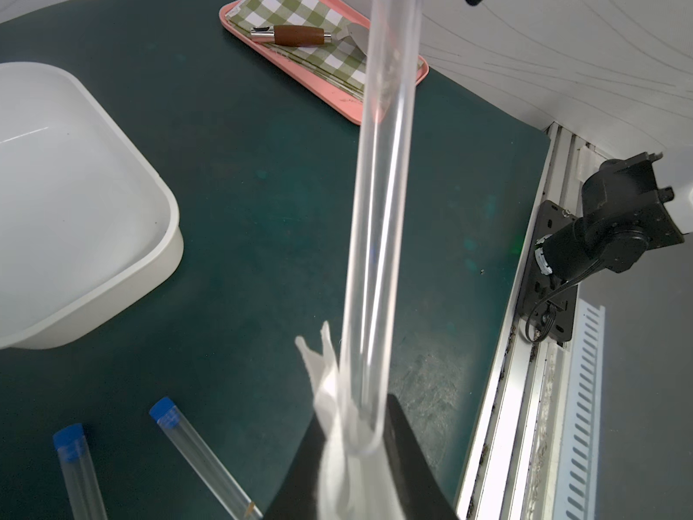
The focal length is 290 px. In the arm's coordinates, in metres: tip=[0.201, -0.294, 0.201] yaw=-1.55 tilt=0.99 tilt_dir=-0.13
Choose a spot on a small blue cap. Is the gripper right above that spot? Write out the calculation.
Small blue cap: pixel (69, 439)
Where the gripper would land: (358, 415)
Gap right in the picture ≈ -0.173 m
Gap up in the picture ≈ -0.011 m
Picture right, in the arm's axes = (cos(yaw), sin(yaw)) = (cos(-1.55), sin(-1.55)) = (0.021, -1.000)
Picture up, in the arm's axes = (-sin(yaw), cos(yaw)) = (1.000, 0.021)
Move = gap right · picture right + gap up · picture up = -0.173 · (0.021, -1.000) + (-0.011) · (1.000, 0.021) = (-0.015, 0.173) m
Goal = tip + move = (0.201, -0.294) + (-0.015, 0.173) = (0.186, -0.121) m
Distance to move = √((-0.015)² + 0.173²) = 0.174 m
Lined up (within 0.02 m)? 0.174 ≥ 0.02, so no
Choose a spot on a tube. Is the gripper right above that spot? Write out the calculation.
Tube: pixel (164, 412)
Where the gripper would land: (358, 415)
Gap right in the picture ≈ -0.115 m
Gap up in the picture ≈ 0.005 m
Picture right, in the arm's axes = (cos(yaw), sin(yaw)) = (cos(-1.55), sin(-1.55)) = (0.021, -1.000)
Picture up, in the arm's axes = (-sin(yaw), cos(yaw)) = (1.000, 0.021)
Move = gap right · picture right + gap up · picture up = -0.115 · (0.021, -1.000) + 0.005 · (1.000, 0.021) = (0.003, 0.115) m
Goal = tip + move = (0.201, -0.294) + (0.003, 0.115) = (0.204, -0.179) m
Distance to move = √(0.003² + 0.115²) = 0.115 m
Lined up (within 0.02 m)? 0.115 ≥ 0.02, so no
